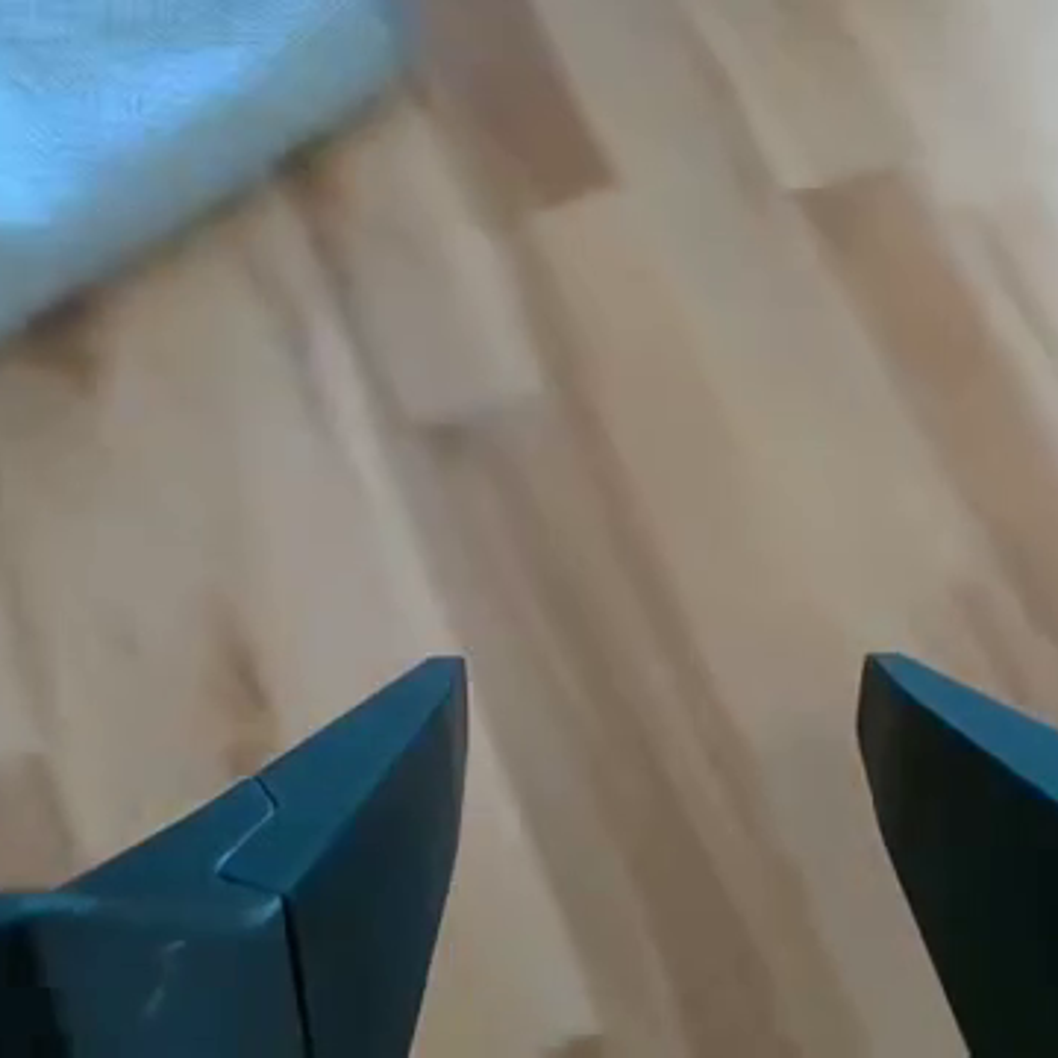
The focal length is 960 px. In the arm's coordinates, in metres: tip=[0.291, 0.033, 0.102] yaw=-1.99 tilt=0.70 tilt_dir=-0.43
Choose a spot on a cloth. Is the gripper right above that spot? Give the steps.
Cloth: at (1, 136)
Spot straight below the gripper: (632, 784)
Offset right in the image ≈ -0.159 m
Offset up in the image ≈ 0.155 m
Image right, in the arm's axes = (cos(yaw), sin(yaw)) = (cos(-1.99), sin(-1.99)) = (-0.407, -0.913)
Image up, in the arm's axes = (-sin(yaw), cos(yaw)) = (0.913, -0.407)
Move = offset right × image right + offset up × image up = -0.159 × (-0.407, -0.913) + 0.155 × (0.913, -0.407) = (0.206, 0.082) m
Target = tip + move = (0.291, 0.033) + (0.206, 0.082) = (0.497, 0.115) m
Distance to move = √(0.206² + 0.082²) = 0.222 m
Lined up (within 0.02 m)? 0.222 ≥ 0.02, so no
